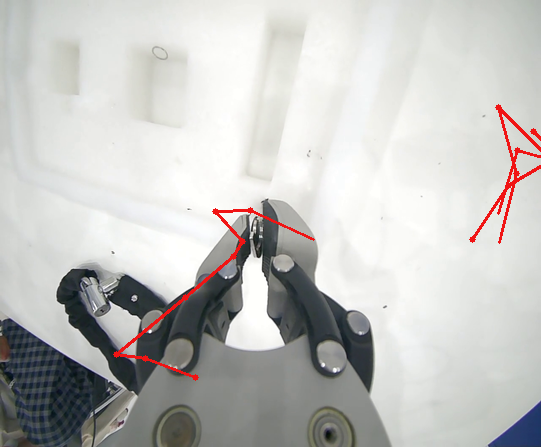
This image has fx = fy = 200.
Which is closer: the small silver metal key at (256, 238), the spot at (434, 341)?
the small silver metal key at (256, 238)
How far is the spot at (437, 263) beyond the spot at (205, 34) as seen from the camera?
approx. 0.032 m
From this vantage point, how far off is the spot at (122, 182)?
approx. 0.175 m
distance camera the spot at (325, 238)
approx. 0.179 m
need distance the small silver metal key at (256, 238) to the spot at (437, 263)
approx. 0.164 m
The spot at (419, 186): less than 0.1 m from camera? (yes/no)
no
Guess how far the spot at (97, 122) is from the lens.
approx. 0.166 m
